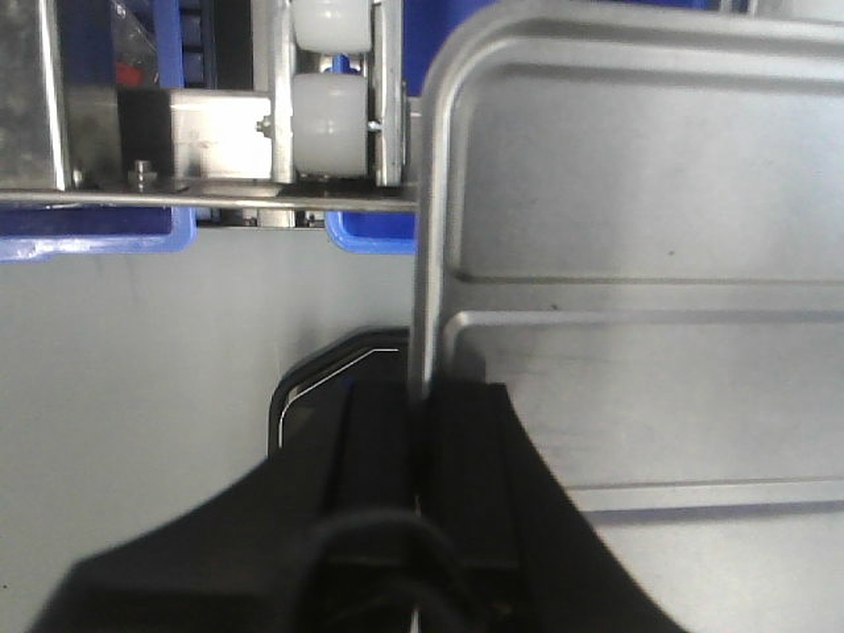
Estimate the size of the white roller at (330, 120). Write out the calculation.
True size ≈ 3.3 cm
Opposite edges: (330, 73), (330, 174)
Apparent size = 174 - 73 = 101 px
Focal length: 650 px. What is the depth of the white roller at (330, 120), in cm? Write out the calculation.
Depth = focal length * true size / apparent size = 650 * 3.3 / 101 = 21.2 cm
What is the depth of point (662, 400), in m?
0.13
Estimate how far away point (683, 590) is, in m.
0.16
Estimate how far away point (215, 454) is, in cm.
93.2
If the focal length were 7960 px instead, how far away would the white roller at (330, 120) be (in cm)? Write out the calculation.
Depth = focal length * true size / apparent size = 7960 * 3.3 / 101 = 260.1 cm
